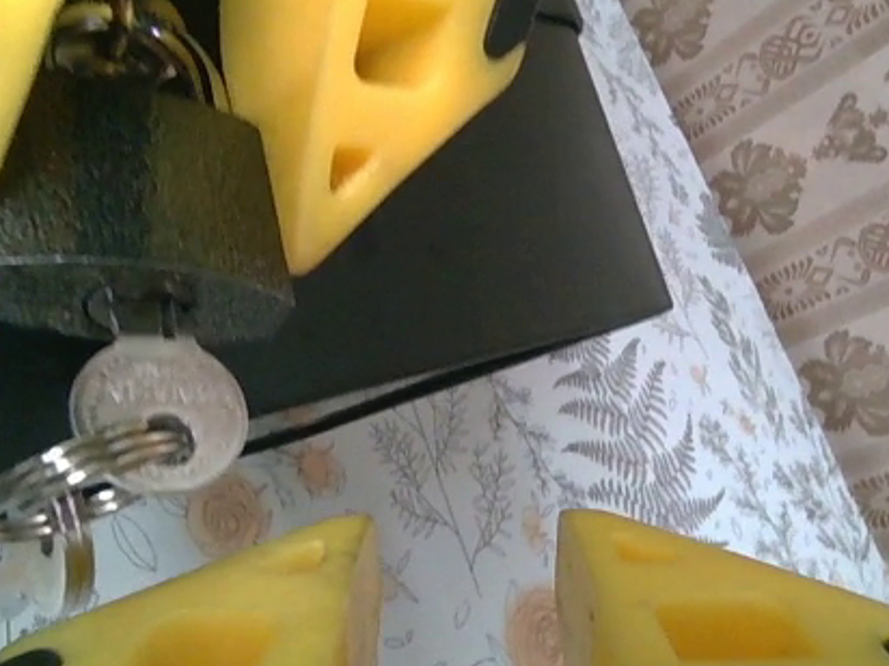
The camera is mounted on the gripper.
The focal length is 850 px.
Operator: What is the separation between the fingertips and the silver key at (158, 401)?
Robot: about 0.038 m
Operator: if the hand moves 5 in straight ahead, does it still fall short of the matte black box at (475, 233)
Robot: no
